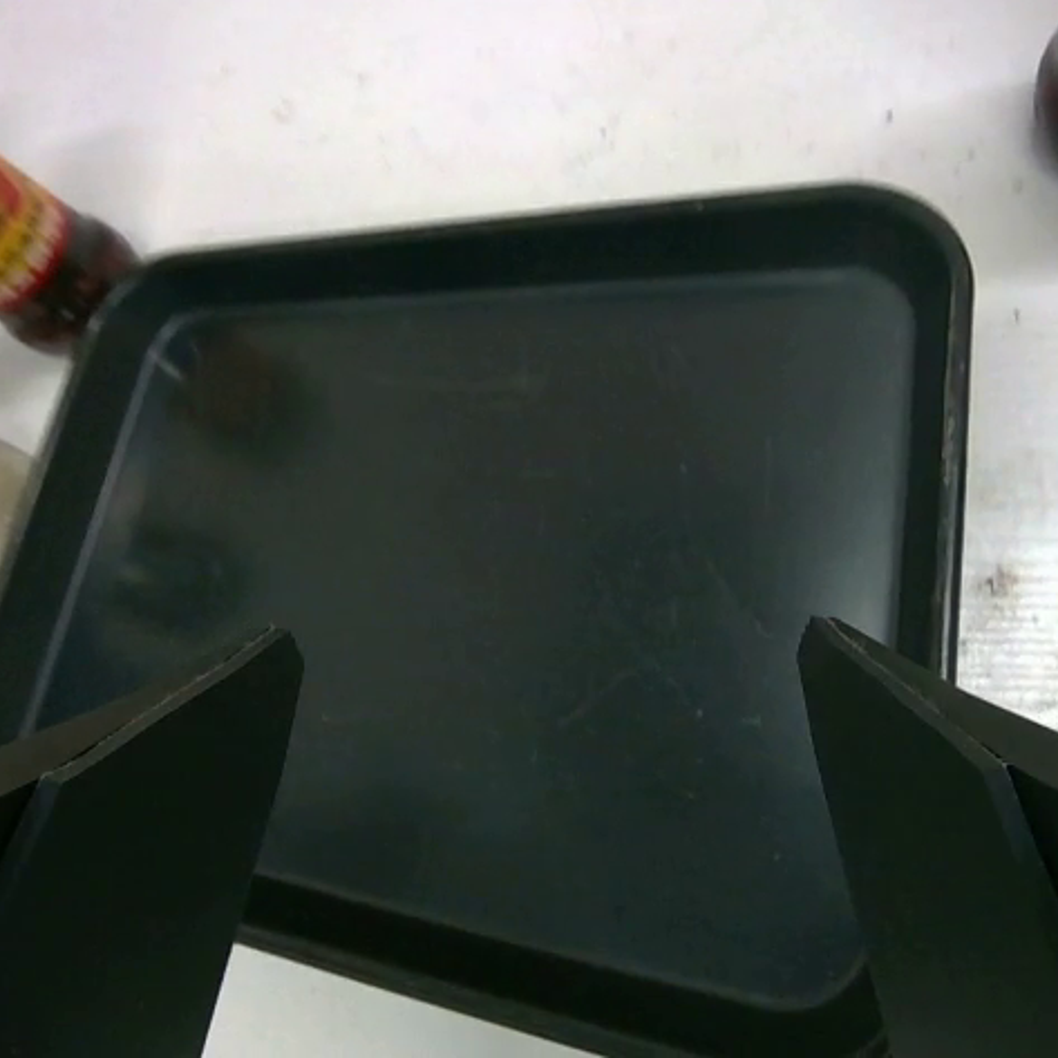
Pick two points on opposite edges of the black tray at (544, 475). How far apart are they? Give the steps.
Physical size: about 23.7 cm
Opposite edges: (391, 984), (541, 221)
Size in pixels = sqrt((541 - 391)^2 + (984 - 221)^2) = 778 px
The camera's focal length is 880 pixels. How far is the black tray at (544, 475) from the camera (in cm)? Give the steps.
Distance = focal length * physical size / size in pixels = 880 * 23.7 / 778 = 26.8 cm
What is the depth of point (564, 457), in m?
0.289
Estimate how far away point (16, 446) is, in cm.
39.6
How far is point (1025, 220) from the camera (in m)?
0.258
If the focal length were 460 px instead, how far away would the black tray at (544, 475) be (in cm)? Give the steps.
Distance = focal length * physical size / size in pixels = 460 * 23.7 / 778 = 14.0 cm
